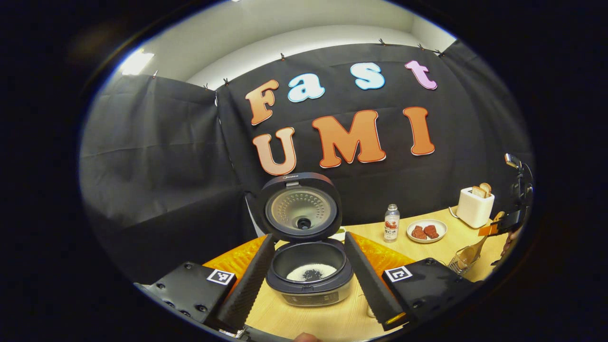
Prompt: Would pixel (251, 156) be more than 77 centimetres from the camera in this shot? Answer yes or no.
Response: Yes.

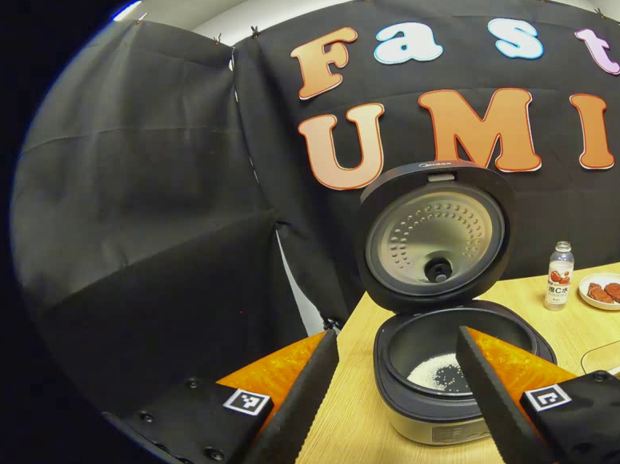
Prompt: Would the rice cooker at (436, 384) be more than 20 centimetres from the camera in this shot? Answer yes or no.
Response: Yes.

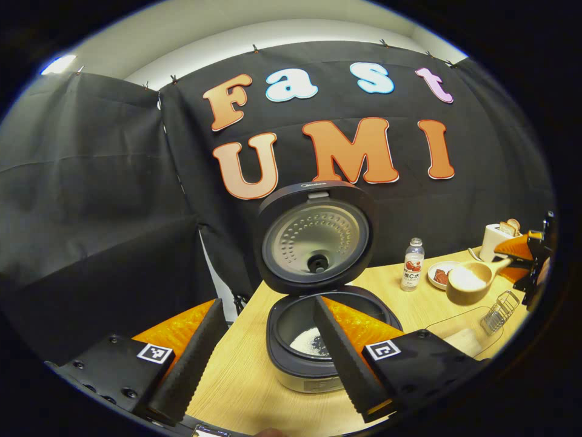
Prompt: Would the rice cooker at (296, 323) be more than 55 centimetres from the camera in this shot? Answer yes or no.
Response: No.

